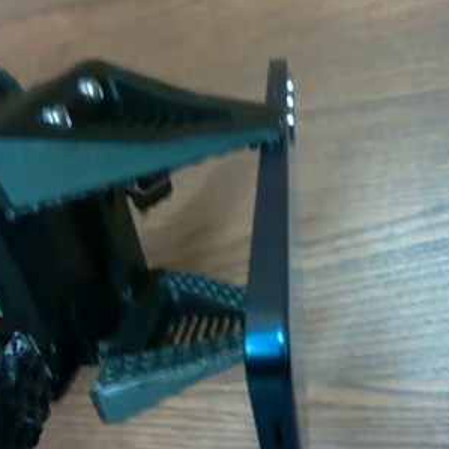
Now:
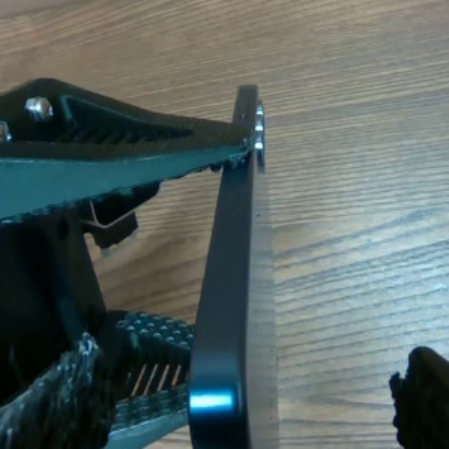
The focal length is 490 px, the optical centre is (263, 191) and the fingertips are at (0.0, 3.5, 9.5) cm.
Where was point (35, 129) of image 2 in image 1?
[89, 111]
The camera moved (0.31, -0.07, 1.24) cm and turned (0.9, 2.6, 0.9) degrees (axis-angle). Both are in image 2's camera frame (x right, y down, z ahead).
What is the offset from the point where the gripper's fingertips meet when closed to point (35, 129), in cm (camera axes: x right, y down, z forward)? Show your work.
In image 1: (89, 111)
Lens distortion: small
Corrected for the turn = (89, 111) rotated by (-0.9, -2.6, -0.9) degrees = (63, 121)
Parallax in x = 63 - 35 = 28 px
Pixels from centre = 63 - 263 = -200 px
Depth = (focal length × move right - pixels from centre × move ahead) / parallax = (490 × 0.31 - (-200) × 1.24) / 28 = (151.9 - (-248)) / 28 = 399.9 / 28 = 14.3 cm
Right of the camera = (x - centre x) × depth / focal length = (35 - 263) × 14.3 / 490 = -6.7 cm
Down from the camera = (y - centre y) × depth / focal length = (129 - 191) × 14.3 / 490 = -1.8 cm
Offset = (right, down, depth) - fingertips = (-6.7, -1.8, 14.3) - (0.0, 3.5, 9.5) = (-6.7, -5.3, 4.8) cm
Would the fingertips close on that exact spot? no
